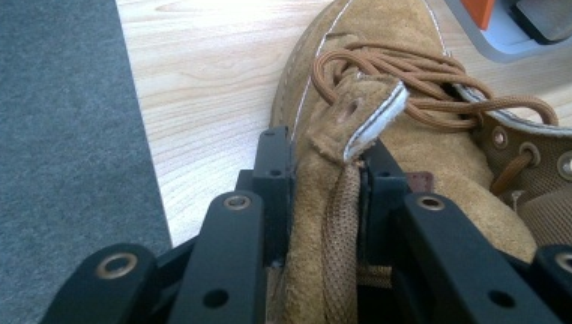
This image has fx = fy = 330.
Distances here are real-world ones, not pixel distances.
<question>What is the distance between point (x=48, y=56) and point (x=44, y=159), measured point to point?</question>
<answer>11.8 inches</answer>
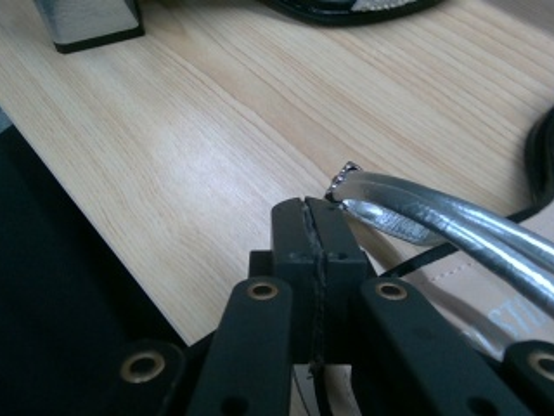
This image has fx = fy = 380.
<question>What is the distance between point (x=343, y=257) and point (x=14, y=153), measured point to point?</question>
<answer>10.0 inches</answer>
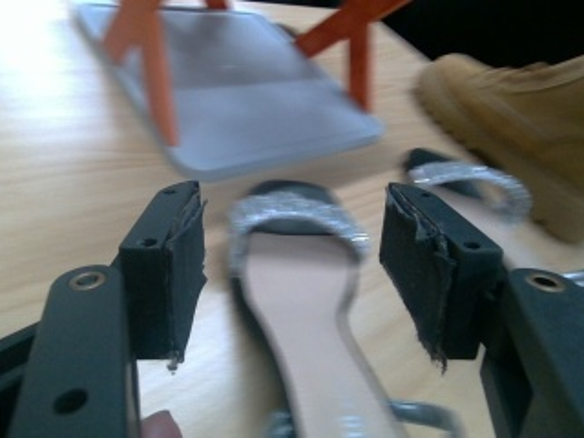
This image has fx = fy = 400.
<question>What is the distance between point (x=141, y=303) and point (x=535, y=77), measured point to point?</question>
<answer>18.1 inches</answer>
